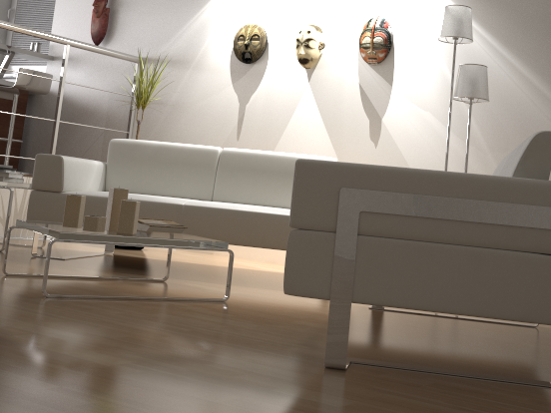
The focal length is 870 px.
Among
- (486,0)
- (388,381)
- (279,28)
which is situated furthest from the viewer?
(279,28)

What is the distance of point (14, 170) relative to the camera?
545 centimetres

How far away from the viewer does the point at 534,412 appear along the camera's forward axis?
221cm

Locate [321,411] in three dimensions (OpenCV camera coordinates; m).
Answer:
(0.10, 0.45, 2.02)

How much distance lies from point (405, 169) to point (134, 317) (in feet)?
3.88

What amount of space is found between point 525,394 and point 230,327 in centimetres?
109

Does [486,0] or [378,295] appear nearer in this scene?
[378,295]

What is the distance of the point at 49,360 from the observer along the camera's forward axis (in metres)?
2.31

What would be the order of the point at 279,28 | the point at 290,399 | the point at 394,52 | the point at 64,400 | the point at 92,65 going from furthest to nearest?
the point at 92,65, the point at 279,28, the point at 394,52, the point at 290,399, the point at 64,400

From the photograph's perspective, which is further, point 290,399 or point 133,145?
point 133,145

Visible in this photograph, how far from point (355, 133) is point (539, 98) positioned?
1304mm

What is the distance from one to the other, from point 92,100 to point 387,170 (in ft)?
17.7

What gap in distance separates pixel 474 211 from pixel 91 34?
18.5ft

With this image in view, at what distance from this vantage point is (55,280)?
404cm

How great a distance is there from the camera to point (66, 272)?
4413 millimetres

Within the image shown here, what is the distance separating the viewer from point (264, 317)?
3457mm

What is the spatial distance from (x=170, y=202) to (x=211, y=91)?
2081 millimetres

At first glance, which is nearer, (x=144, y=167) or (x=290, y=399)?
(x=290, y=399)

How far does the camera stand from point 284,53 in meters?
6.35

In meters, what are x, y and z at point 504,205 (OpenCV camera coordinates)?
(0.64, 0.00, 2.44)

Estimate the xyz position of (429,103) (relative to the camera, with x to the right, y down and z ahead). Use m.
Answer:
(1.01, -0.67, 5.66)

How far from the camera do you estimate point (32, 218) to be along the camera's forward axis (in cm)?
497

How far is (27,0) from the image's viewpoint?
832cm
